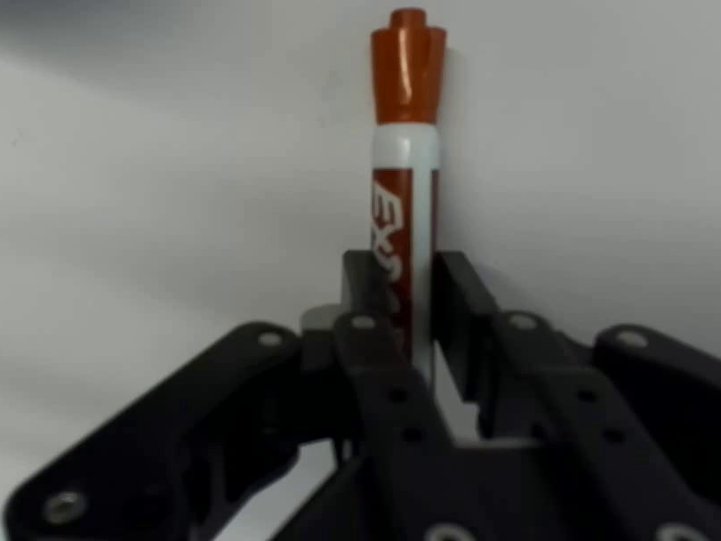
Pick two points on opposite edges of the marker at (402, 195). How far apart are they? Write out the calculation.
Actual size ~ 1.6 cm
Edges: (373, 194), (436, 197)
Size in pixels = sqrt((436 - 373)**2 + (197 - 194)**2) = 63 px
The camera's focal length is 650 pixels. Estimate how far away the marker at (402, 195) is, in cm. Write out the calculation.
Depth = focal length * actual size / size in pixels = 650 * 1.6 / 63 = 16.5 cm
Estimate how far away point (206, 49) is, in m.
0.172
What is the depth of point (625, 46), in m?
0.167
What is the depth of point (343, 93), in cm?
17.4
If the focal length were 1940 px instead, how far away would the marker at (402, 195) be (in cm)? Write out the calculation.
Depth = focal length * actual size / size in pixels = 1940 * 1.6 / 63 = 49.3 cm
